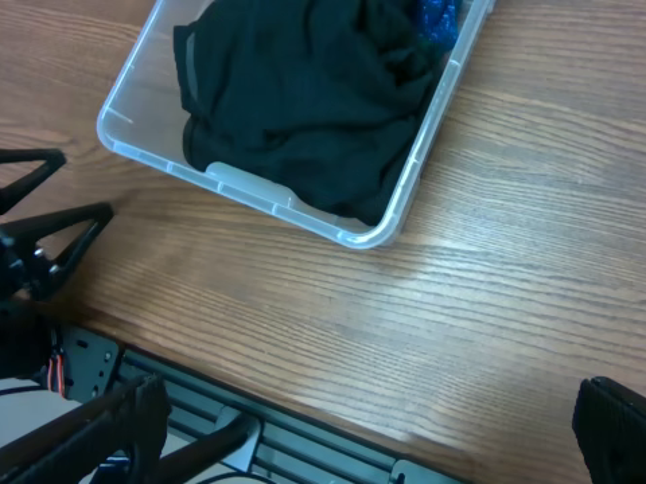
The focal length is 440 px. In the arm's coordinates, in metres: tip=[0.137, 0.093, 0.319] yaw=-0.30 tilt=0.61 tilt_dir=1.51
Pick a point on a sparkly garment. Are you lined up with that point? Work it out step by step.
Sparkly garment: at (444, 34)
Going straight down, the gripper lands at: (429, 331)
Error right in the image ≈ 0.020 m
Error up in the image ≈ 0.267 m
Image right, in the arm's axes = (cos(yaw), sin(yaw)) = (cos(-0.30), sin(-0.30)) = (0.955, -0.296)
Image up, in the arm's axes = (-sin(yaw), cos(yaw)) = (0.296, 0.955)
Move = error right × image right + error up × image up = 0.020 × (0.955, -0.296) + 0.267 × (0.296, 0.955) = (0.098, 0.249) m
Goal = tip + move = (0.137, 0.093) + (0.098, 0.249) = (0.235, 0.342) m
Length of the move = √(0.098² + 0.249²) = 0.268 m
Lined up (within 0.02 m)? 0.268 ≥ 0.02, so no
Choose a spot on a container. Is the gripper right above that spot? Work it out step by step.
Container: at (141, 114)
Going straight down, the gripper lands at: (429, 331)
Error right in the image ≈ -0.255 m
Error up in the image ≈ 0.194 m
Image right, in the arm's axes = (cos(yaw), sin(yaw)) = (cos(-0.30), sin(-0.30)) = (0.955, -0.296)
Image up, in the arm's axes = (-sin(yaw), cos(yaw)) = (0.296, 0.955)
Move = error right × image right + error up × image up = -0.255 × (0.955, -0.296) + 0.194 × (0.296, 0.955) = (-0.186, 0.261) m
Goal = tip + move = (0.137, 0.093) + (-0.186, 0.261) = (-0.049, 0.354) m
Length of the move = √((-0.186)² + 0.261²) = 0.320 m
Lined up (within 0.02 m)? 0.320 ≥ 0.02, so no
